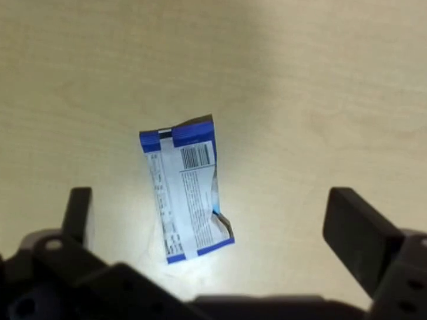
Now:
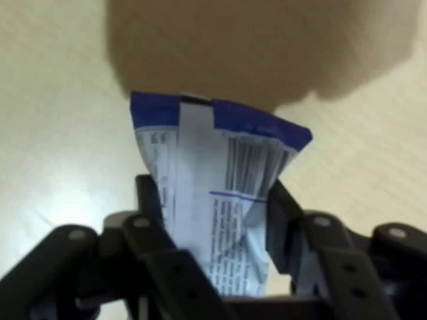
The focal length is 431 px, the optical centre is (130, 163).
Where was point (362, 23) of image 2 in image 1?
[282, 134]
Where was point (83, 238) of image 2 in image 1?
on the gripper
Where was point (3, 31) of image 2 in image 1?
[118, 197]
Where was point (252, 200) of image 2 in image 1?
moved
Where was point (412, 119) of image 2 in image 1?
[329, 166]
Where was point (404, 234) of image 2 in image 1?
on the gripper
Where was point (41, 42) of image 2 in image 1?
[136, 195]
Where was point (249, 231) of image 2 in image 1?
moved
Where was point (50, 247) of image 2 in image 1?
on the gripper
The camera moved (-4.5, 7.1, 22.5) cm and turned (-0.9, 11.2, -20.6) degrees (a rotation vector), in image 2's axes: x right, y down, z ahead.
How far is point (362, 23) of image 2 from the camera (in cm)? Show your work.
Match in image 1: (282, 134)
Lens distortion: small
Without the rotation = (282, 134) rotated by (0.9, -11.2, 20.6) degrees = (196, 167)
Disparity in x = 196 - 362 = -166 px
Pixels from centre = 196 - 130 = 66 px
Depth = (focal length * move right - pixels from centre * move ahead) / disparity = (431 * (-4.5) - 66 * 22.5) / (-166) = (-1939.5 - 1485) / (-166) = -3424.5 / (-166) = 20.6 cm
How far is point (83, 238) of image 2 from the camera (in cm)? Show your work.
Match in image 1: it moves with the camera, so can't triangulate
Depth ~ 11.8 cm
